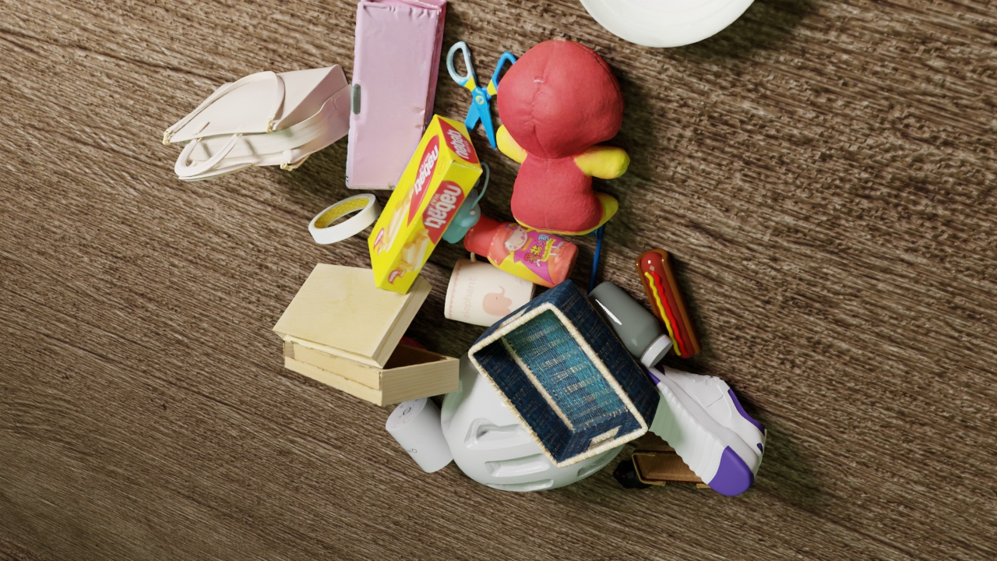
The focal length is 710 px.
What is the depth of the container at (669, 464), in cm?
98.2
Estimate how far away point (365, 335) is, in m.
0.89
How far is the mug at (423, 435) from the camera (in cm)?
116.4
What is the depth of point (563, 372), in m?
0.81
